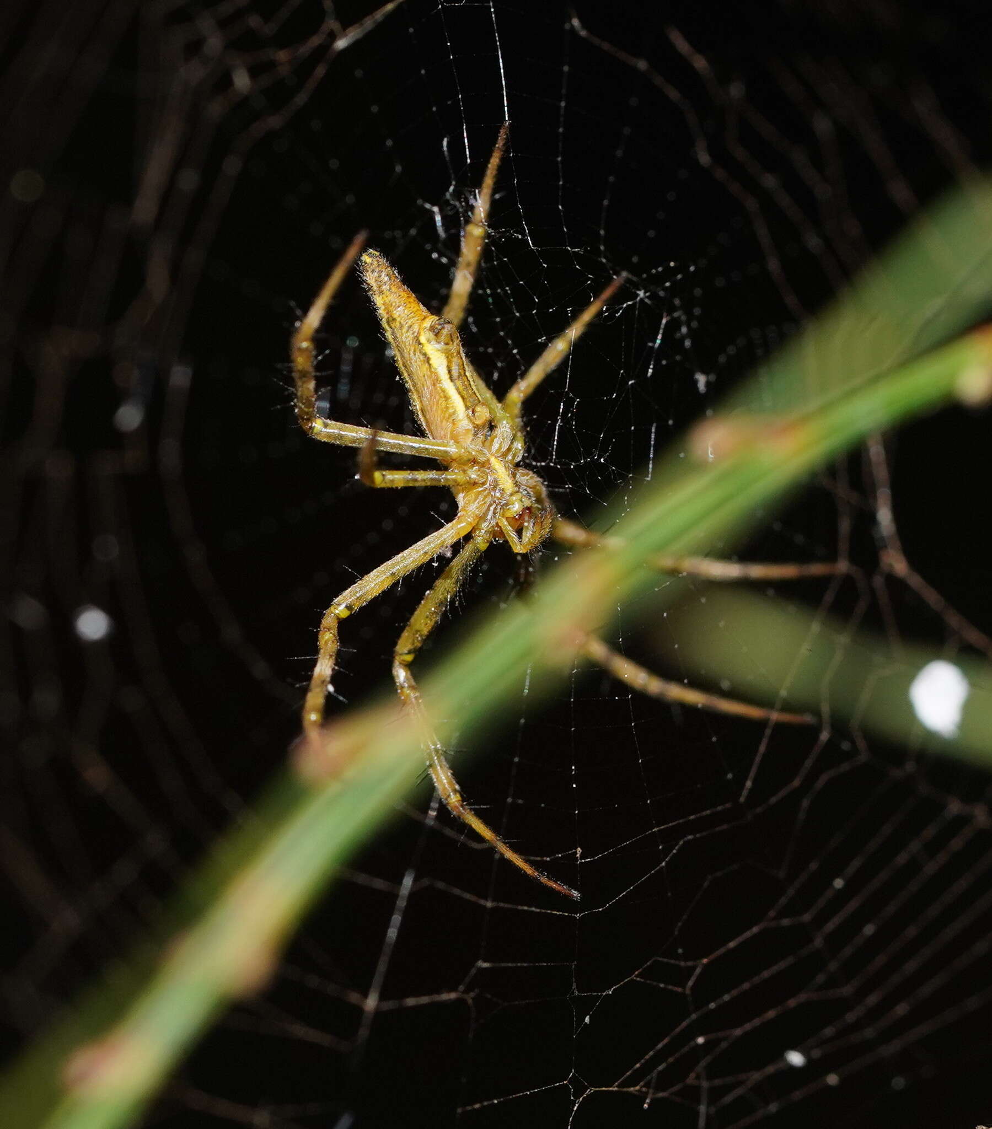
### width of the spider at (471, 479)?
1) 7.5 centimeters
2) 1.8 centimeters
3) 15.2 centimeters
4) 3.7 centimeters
2)

